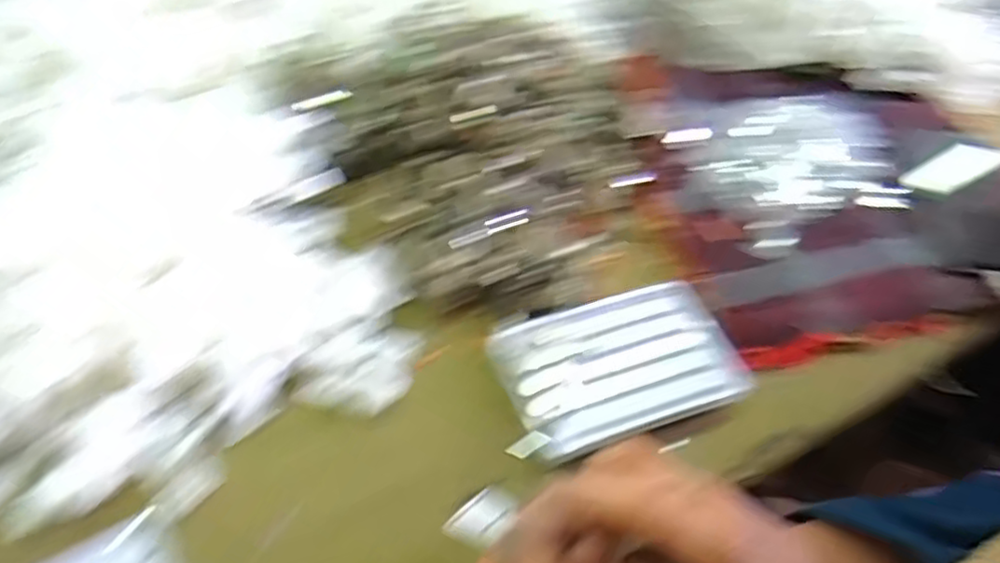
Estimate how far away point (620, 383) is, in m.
0.449
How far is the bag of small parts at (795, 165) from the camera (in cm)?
59.4
